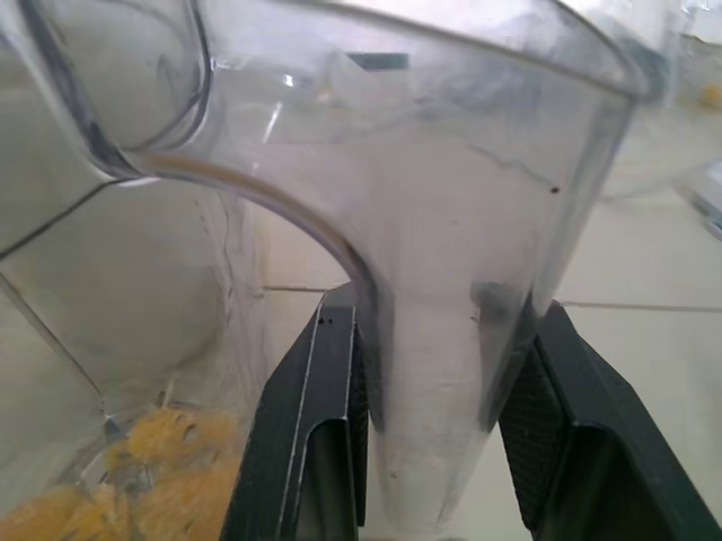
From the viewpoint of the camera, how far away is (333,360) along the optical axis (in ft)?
0.216

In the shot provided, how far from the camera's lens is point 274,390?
0.064m

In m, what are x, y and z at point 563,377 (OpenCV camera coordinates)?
(0.029, 0.015, 0.063)

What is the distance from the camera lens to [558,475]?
0.061 metres

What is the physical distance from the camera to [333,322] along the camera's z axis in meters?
0.071

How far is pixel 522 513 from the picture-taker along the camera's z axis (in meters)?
0.071

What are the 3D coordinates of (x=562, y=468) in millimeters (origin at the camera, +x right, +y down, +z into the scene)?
(28, 27, 60)

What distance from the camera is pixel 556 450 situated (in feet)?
0.197

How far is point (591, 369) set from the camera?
0.212 ft

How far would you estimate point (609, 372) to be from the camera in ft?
0.213

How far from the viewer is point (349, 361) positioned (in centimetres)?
6.6

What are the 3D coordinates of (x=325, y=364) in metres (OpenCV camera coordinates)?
(-0.004, 0.014, 0.065)
